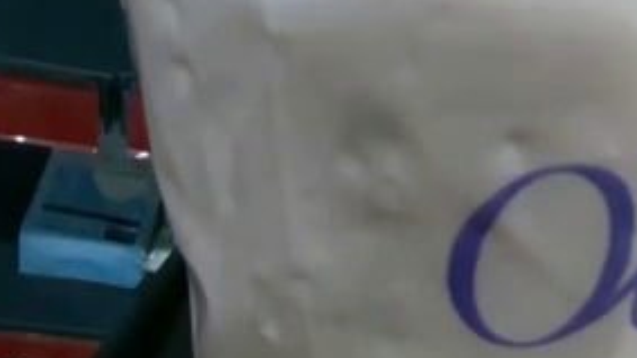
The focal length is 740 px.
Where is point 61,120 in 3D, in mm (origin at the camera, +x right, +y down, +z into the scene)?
(-142, -33, 447)

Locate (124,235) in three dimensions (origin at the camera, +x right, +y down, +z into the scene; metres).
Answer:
(-0.193, 0.058, 0.792)

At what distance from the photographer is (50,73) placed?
0.43 meters

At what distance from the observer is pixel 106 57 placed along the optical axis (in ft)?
1.45

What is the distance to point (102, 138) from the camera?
1.478ft

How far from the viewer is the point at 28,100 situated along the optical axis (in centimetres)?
44.0

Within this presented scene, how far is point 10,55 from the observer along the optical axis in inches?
17.11

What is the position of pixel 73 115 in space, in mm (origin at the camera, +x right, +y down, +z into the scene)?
(-136, -35, 445)

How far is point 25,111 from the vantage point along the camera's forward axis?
44.4 cm

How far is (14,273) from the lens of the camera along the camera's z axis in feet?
2.61

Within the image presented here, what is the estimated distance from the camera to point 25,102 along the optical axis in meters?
0.44

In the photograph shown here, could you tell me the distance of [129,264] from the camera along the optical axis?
0.79 metres
